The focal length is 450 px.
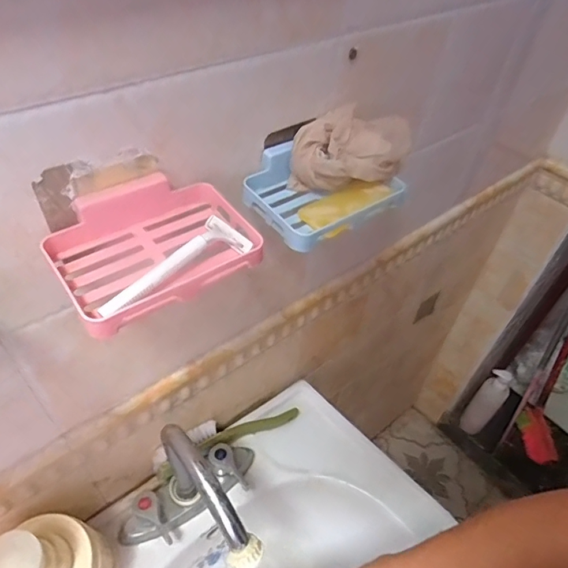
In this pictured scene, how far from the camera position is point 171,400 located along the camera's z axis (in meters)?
0.503

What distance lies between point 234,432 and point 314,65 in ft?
1.447

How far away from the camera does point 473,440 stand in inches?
51.25

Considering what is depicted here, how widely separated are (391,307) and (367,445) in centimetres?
24.1

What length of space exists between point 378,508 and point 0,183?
0.549 metres

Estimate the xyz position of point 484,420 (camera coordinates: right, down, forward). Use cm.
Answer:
(55.8, 38.1, 126.5)

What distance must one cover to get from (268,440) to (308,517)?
0.113m

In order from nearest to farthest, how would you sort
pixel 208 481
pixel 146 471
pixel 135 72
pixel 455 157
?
pixel 135 72 → pixel 208 481 → pixel 146 471 → pixel 455 157

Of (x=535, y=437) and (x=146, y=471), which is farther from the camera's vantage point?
(x=535, y=437)

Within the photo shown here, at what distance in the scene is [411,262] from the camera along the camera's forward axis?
2.357 ft

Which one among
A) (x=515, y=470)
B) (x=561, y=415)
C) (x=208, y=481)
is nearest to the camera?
(x=208, y=481)

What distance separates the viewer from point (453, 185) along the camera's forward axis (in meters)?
0.941

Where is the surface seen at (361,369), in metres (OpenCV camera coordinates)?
(0.144, 0.160, 0.848)

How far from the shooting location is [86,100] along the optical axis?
10.10 inches

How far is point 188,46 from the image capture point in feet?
0.915

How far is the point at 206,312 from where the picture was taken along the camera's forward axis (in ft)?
1.494

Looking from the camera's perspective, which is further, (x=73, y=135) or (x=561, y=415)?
(x=561, y=415)

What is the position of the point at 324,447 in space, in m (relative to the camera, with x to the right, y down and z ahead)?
(0.056, 0.226, 0.627)

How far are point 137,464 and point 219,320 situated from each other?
0.215 m

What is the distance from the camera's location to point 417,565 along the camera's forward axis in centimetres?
37.7

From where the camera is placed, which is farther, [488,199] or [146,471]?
[488,199]

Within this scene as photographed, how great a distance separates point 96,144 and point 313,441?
0.493 metres

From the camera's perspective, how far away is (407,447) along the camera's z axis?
4.479 feet
